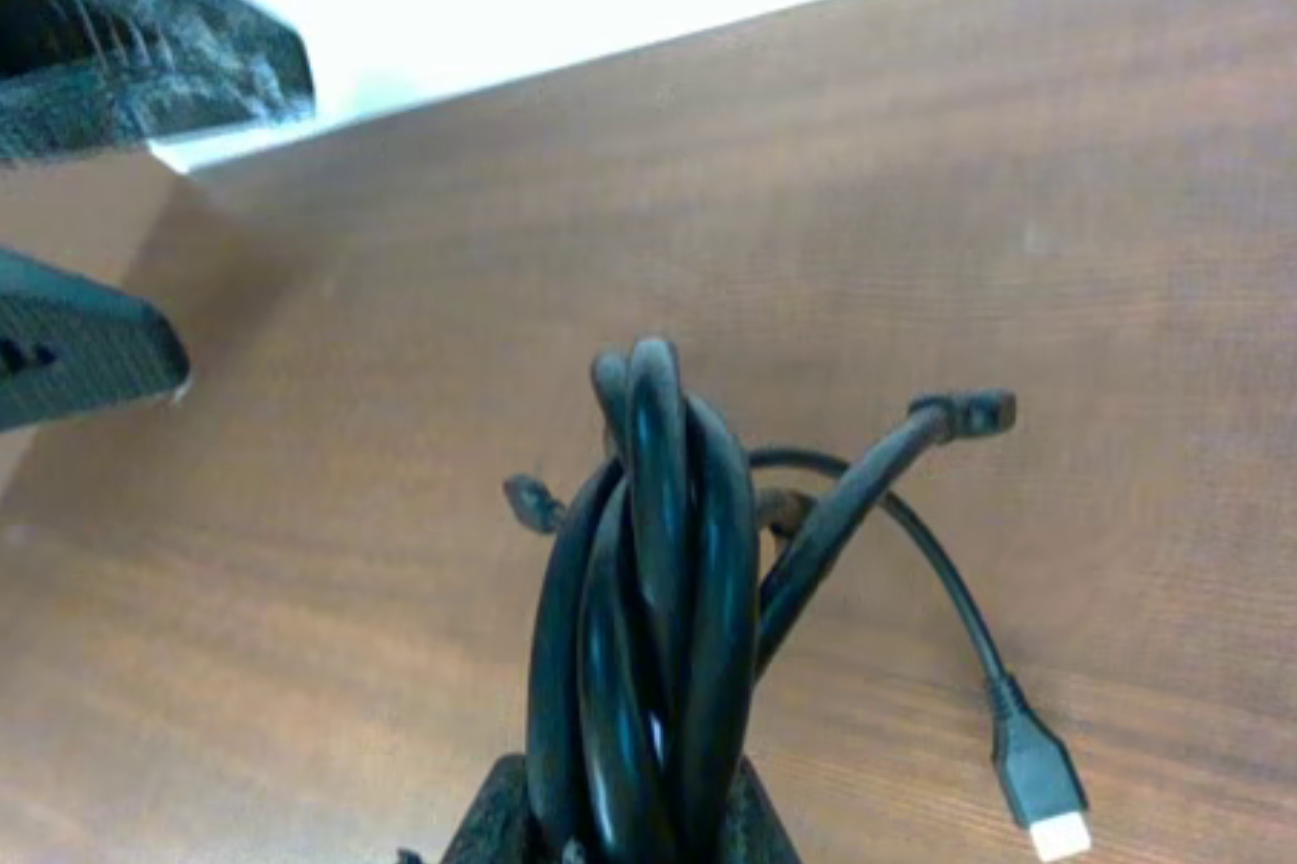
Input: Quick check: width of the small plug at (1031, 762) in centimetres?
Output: I'd say 2.4cm.
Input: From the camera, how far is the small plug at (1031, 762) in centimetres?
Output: Around 30.5cm.
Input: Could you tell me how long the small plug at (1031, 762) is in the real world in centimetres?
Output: It's 5.8cm long.
